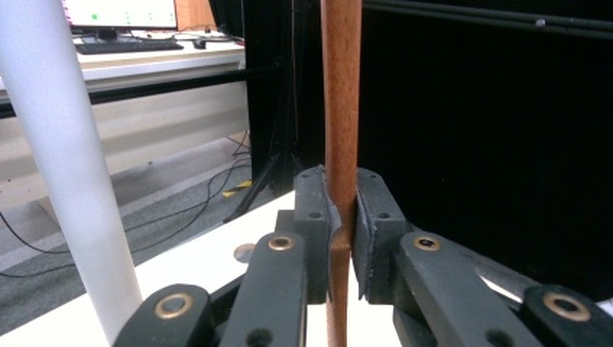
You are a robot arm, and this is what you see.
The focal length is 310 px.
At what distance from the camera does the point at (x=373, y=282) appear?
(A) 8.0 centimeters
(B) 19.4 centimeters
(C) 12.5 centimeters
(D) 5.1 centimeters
A
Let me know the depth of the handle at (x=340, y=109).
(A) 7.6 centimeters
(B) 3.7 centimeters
A
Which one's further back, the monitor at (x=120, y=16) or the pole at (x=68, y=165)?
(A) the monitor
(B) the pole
A
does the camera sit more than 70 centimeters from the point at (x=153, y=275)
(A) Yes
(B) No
B
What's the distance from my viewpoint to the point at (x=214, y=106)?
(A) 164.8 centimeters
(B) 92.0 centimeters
A
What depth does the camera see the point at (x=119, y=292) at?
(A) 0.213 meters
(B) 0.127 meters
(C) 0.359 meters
B
